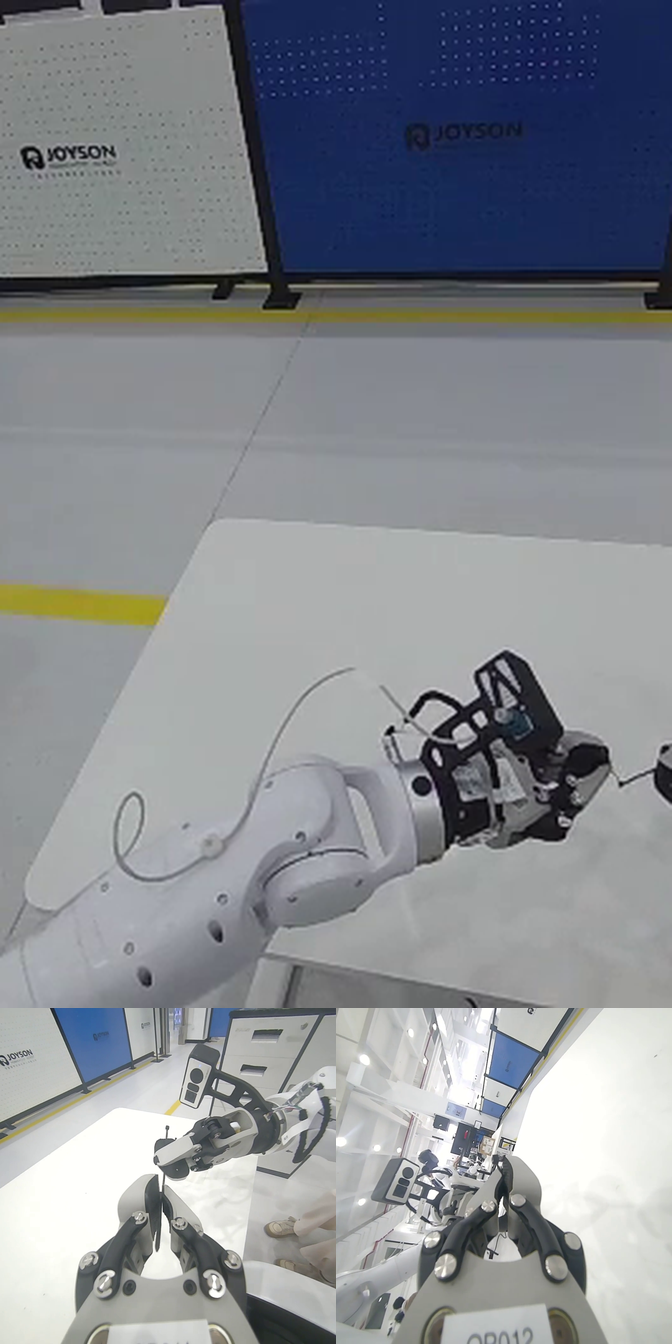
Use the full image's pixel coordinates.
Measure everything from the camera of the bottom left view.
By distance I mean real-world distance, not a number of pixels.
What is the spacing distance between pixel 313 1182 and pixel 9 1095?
2988mm

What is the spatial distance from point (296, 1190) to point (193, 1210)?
1.157m

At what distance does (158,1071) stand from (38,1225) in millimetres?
2871

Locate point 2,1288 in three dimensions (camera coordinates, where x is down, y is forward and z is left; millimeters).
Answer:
(191, 205, 284)

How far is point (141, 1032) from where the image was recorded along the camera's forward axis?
2.568m

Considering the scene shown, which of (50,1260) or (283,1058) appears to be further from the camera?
(283,1058)

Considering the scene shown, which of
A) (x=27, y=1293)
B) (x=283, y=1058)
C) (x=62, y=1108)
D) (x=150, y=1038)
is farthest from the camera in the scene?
(x=150, y=1038)

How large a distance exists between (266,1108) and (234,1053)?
2.716 ft

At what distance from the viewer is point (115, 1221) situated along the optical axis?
0.290m

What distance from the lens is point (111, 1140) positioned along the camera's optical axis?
1.538 ft

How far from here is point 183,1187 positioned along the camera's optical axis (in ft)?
1.113

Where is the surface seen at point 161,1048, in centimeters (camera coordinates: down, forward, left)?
(-250.4, 298.9, 13.2)

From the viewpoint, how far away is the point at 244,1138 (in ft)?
0.625

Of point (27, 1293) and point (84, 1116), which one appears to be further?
point (84, 1116)

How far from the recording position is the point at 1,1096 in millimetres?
1438

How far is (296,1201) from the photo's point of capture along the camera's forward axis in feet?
3.318

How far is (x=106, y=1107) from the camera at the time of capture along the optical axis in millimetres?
1781

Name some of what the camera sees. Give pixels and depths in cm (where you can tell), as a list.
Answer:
- grey filing cabinet (261, 1056): 76.1 cm
- thin black zip tie (163, 1182)
